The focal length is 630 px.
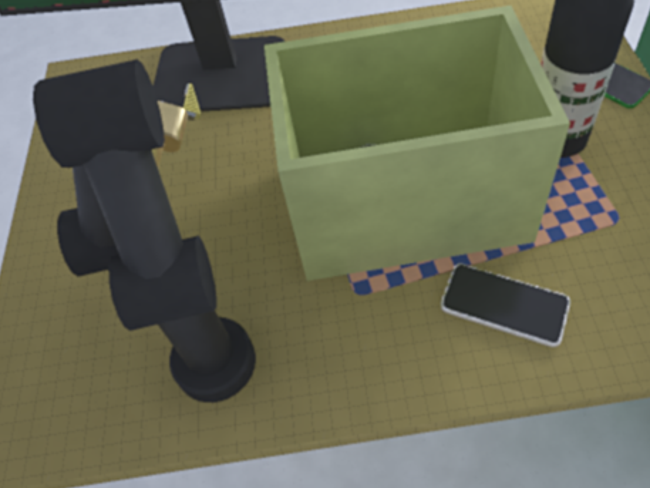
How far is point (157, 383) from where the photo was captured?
2.511 feet

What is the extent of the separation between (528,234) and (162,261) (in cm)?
46.2

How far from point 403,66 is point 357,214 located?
0.211m

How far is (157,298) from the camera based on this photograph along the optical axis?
0.571 m

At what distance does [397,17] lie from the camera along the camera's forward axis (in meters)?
1.094

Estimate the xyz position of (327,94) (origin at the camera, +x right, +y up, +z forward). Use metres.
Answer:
(0.004, 0.192, 0.804)

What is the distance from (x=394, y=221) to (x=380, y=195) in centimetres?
5.5

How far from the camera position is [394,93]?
0.816m

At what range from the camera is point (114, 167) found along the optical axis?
0.516 m

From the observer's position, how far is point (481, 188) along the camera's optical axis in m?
0.700

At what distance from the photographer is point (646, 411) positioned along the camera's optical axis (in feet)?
4.681

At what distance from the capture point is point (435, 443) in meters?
1.444

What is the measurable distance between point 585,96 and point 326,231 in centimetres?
37.4

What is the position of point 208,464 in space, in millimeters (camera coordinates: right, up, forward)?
(-130, -246, 723)

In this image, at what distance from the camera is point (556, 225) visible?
2.691ft

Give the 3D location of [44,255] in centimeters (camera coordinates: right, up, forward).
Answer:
(-38.8, -1.5, 88.9)
